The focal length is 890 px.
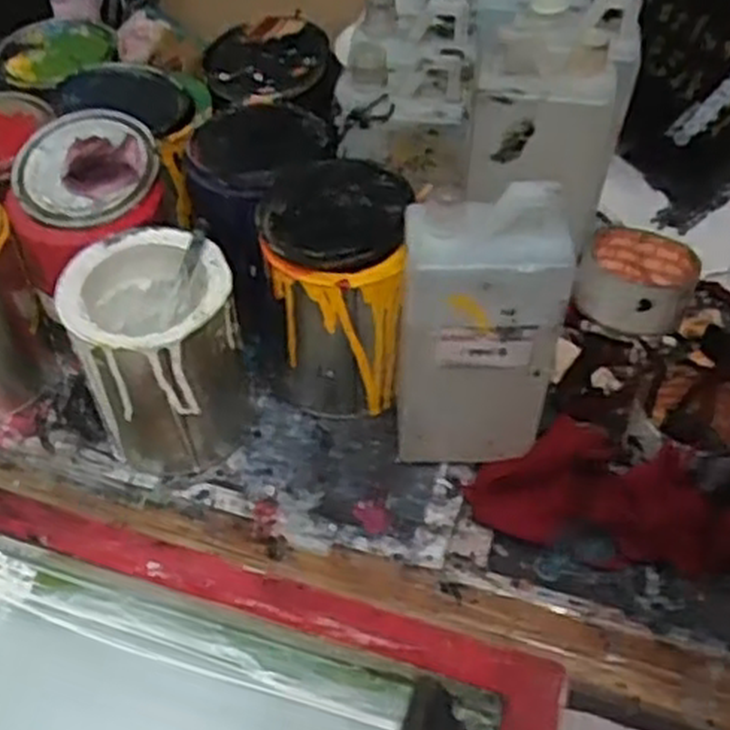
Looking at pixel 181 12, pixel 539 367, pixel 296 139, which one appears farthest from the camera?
pixel 181 12

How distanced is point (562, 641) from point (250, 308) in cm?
33.3

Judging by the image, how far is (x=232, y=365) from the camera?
60.2 cm

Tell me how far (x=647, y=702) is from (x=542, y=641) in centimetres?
6.7

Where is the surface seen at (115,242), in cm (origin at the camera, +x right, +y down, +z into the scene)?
(-16.7, -8.2, 58.8)

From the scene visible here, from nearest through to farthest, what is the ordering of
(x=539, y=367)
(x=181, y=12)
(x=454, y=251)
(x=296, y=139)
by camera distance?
(x=454, y=251) → (x=539, y=367) → (x=296, y=139) → (x=181, y=12)

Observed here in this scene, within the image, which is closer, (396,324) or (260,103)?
(396,324)

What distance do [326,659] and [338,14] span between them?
557 mm

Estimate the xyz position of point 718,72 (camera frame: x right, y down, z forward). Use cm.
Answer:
(28.8, -23.9, 75.4)

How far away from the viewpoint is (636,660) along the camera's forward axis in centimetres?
54.8

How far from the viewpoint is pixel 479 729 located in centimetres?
50.7

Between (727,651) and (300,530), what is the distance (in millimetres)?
276

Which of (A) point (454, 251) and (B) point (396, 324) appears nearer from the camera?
(A) point (454, 251)

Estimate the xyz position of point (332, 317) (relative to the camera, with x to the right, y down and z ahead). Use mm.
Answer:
(-22, -32, 592)

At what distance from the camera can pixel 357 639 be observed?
51.7 centimetres

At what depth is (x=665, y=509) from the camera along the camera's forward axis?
0.584 meters

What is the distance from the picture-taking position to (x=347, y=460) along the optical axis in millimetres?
642

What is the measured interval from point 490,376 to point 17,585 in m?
0.335

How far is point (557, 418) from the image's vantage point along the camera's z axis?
64.7cm

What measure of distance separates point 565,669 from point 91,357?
346 millimetres

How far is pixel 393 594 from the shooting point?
57.5 centimetres

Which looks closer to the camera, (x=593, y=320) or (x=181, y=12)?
(x=593, y=320)

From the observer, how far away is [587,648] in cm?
55.3
